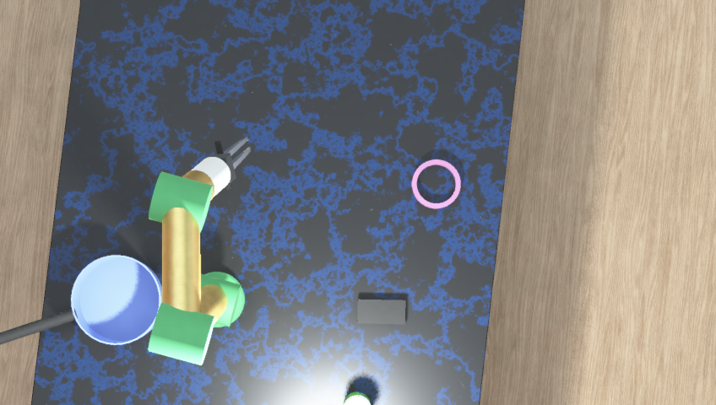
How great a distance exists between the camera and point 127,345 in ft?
13.582

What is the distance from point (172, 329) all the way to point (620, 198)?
1.650 m

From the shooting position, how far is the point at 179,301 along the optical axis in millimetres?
3440

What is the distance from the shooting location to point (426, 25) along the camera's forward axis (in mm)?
4169

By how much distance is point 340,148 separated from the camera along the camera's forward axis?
4158 millimetres

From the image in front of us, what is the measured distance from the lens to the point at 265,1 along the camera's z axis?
417.0cm

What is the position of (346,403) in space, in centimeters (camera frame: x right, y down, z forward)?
(-2.1, 37.7, 400.3)

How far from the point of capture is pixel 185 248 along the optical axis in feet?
11.441

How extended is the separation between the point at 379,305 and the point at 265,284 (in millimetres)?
226

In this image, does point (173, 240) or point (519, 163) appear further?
point (519, 163)

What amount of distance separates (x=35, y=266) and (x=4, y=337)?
2.507ft

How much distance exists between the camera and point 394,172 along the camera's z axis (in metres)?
4.156

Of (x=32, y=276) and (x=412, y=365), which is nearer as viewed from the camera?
(x=412, y=365)

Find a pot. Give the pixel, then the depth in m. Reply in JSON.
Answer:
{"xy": [106, 303], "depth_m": 4.139}

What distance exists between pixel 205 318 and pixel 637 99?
167.5 cm

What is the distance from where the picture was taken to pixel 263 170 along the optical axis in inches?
163.60

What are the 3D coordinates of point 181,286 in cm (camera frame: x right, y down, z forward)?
(-28.4, 13.6, 345.3)

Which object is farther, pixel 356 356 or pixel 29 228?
pixel 29 228
